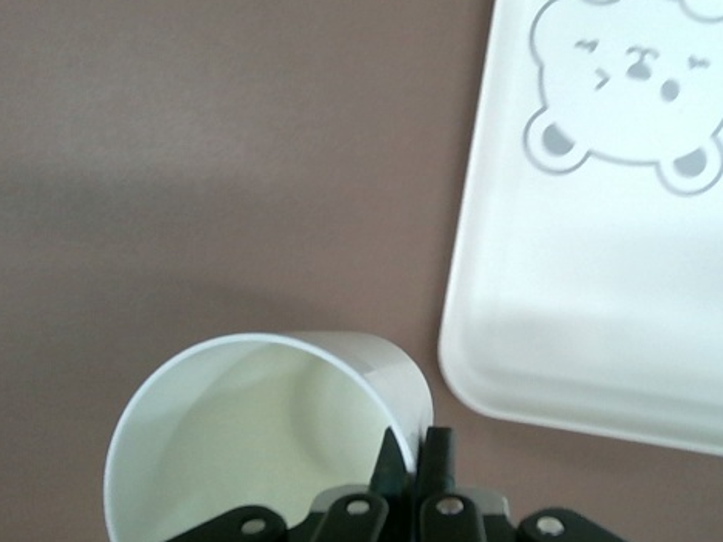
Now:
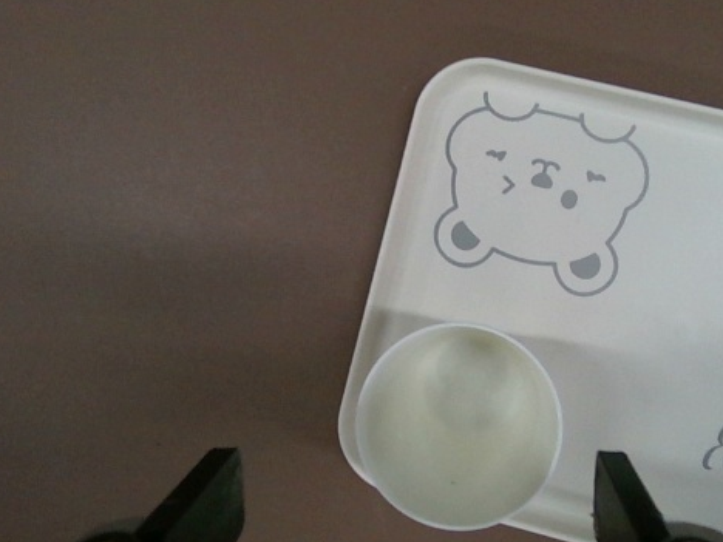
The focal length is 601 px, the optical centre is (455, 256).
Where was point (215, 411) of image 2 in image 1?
hidden
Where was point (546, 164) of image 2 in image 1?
[642, 52]
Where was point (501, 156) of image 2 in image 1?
[592, 47]
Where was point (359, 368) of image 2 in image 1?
[452, 292]
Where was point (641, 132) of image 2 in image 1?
out of view
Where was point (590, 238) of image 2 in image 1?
[695, 132]
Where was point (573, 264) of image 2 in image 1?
[677, 162]
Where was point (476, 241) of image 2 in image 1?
[570, 145]
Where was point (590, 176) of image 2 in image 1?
[692, 63]
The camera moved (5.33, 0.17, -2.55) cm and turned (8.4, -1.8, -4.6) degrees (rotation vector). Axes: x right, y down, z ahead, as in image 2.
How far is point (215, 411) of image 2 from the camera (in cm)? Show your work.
Match in image 1: hidden, so can't triangulate
Depth ≈ 31.5 cm
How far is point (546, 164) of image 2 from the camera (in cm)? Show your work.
Match in image 1: (642, 52)
Lens distortion: small
Corrected for the turn = (642, 52) rotated by (-8.4, 1.8, 4.6) degrees = (668, 160)
Disparity in x = 668 - 546 = 122 px
Pixels from centre = 668 - 455 = 213 px
Depth = (focal length · move right - pixels from centre · move ahead) / disparity = (601 · 5.33 - 213 · (-2.55)) / 122 = (3203.33 - (-543.15)) / 122 = 3746.48 / 122 = 30.7 cm
